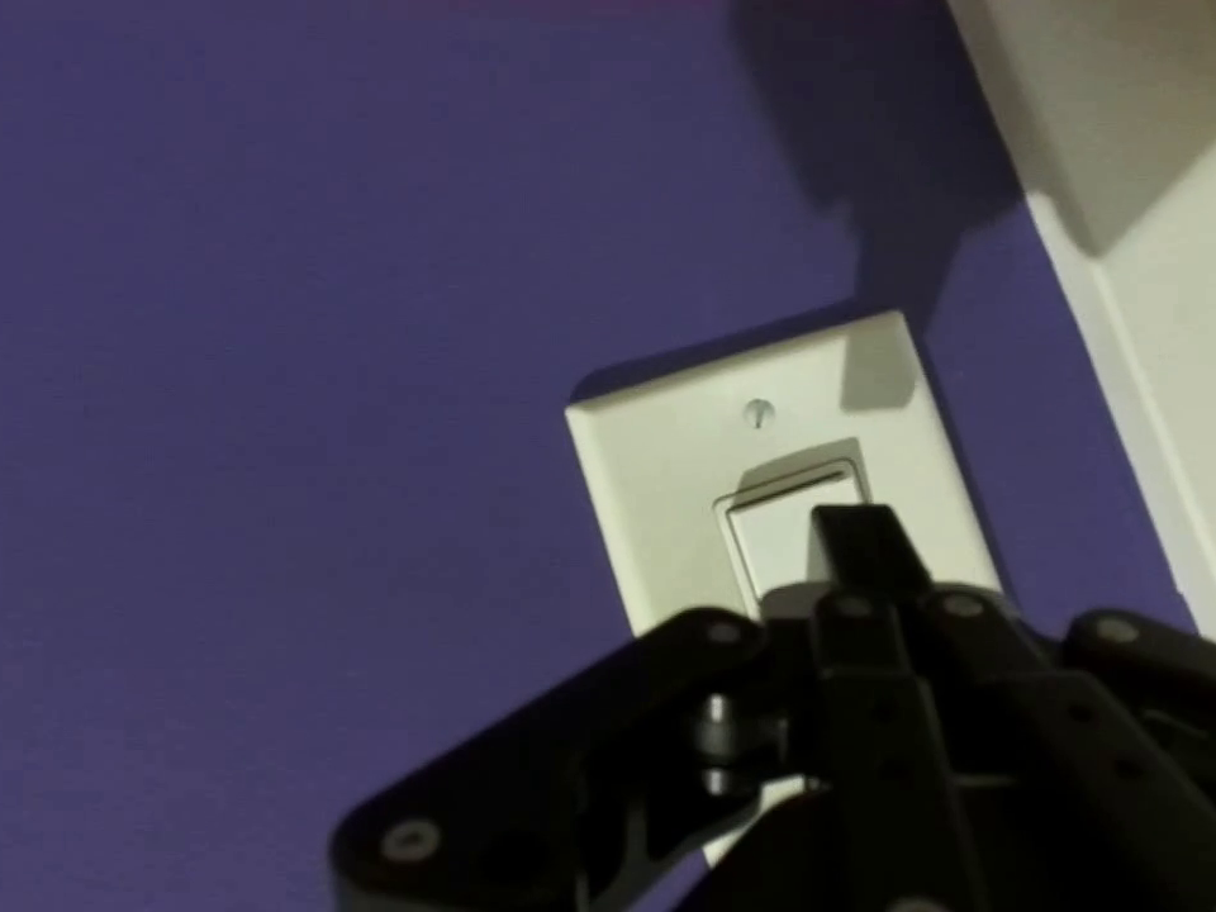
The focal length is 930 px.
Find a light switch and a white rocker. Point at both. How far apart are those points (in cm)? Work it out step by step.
Light switch: at (673, 488), depth ~ 20.5 cm
White rocker: at (775, 537), depth ~ 20.7 cm
Offset in the image plane ~ 2.5 cm
Depth offset = 20.7 - 20.5 = 0.2 cm
Straight-line distance = sqrt(offset in the image plane**2 + depth offset**2) = sqrt(2.5**2 + 0.2**2) = 2.5 cm
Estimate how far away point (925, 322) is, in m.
0.217
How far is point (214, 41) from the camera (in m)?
0.205
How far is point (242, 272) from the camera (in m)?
0.201
